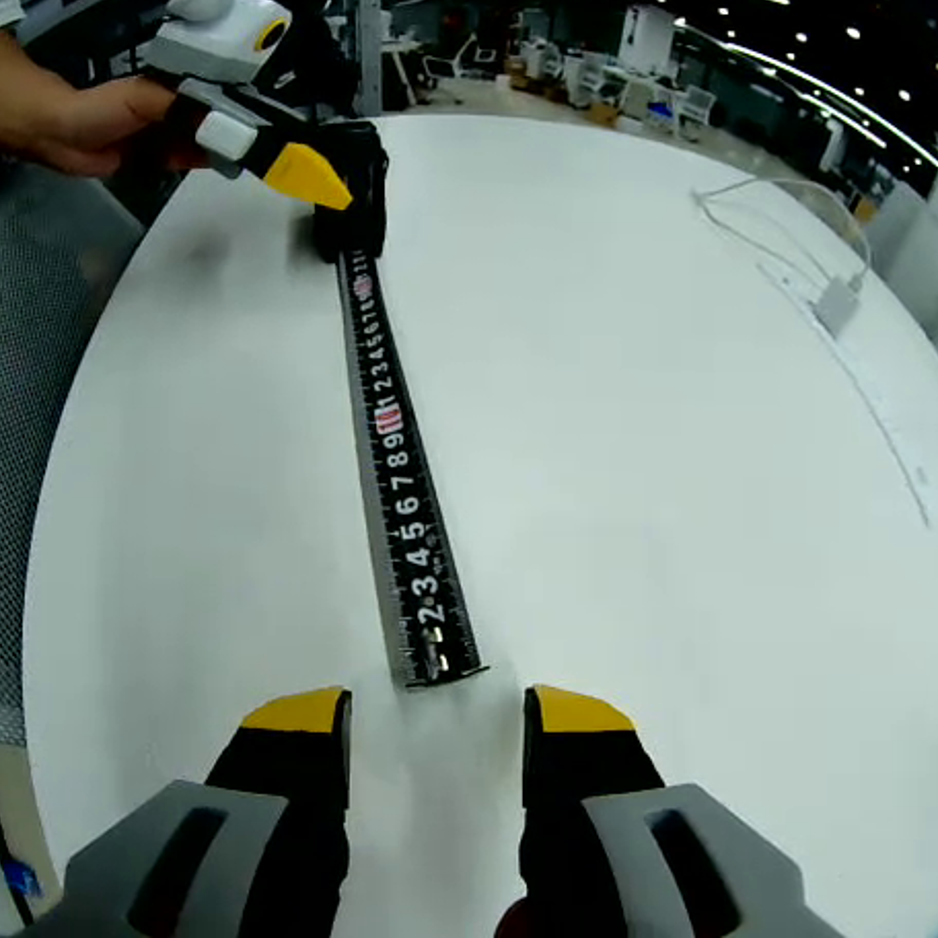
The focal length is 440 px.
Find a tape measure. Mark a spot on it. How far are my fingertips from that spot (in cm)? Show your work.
Where the fingertips would meet: pixel (450, 671), depth ≈ 12.5 cm
Tape measure: pixel (428, 630), depth ≈ 13.0 cm
Ahead = object depth − fingertip depth = 13.0 − 12.5 = 0.5 cm
Right of the fingertips ≈ -0.7 cm
Down from the fingertips ≈ -1.2 cm
Straight-line distance = √(ahead² + right² + down²) = √(0.5² + (-0.7)² + (-1.2)²) = 1.5 cm
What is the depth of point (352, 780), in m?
0.114
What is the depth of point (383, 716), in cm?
12.7
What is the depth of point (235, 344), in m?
0.206
